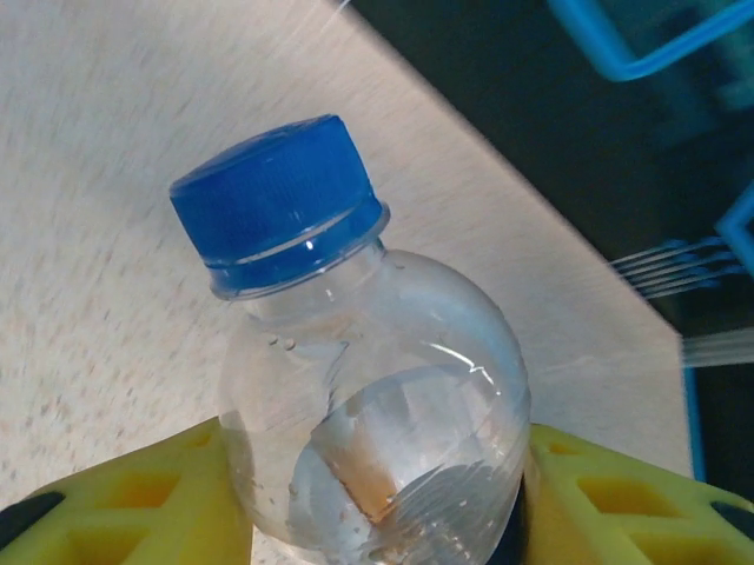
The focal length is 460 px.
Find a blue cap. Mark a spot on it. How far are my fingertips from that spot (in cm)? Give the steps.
Where the fingertips would meet: at (383, 450), depth ~ 9.3 cm
Blue cap: at (283, 200), depth ~ 7.5 cm
Forward = object depth - fingertip depth = 7.5 - 9.3 = -1.8 cm
Right of the fingertips ~ -1.7 cm
Down from the fingertips ~ -4.7 cm
Straight-line distance = sqrt(forward**2 + right**2 + down**2) = sqrt((-1.8)**2 + (-1.7)**2 + (-4.7)**2) = 5.3 cm
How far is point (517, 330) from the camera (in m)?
0.47
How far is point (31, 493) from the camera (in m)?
0.06
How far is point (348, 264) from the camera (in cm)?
8.4
